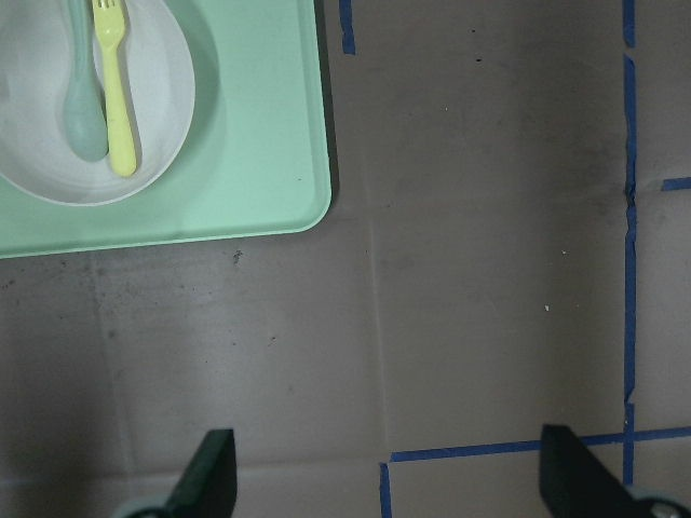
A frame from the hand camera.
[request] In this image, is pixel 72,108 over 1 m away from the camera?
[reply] No.
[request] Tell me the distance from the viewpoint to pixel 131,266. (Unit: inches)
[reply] 17.8 in.
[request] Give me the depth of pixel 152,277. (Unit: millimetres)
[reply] 455 mm.
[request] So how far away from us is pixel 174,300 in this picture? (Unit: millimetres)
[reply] 458 mm.
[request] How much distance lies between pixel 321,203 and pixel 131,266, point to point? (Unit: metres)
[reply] 0.181 m.
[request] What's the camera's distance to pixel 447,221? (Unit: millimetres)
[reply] 447 mm.
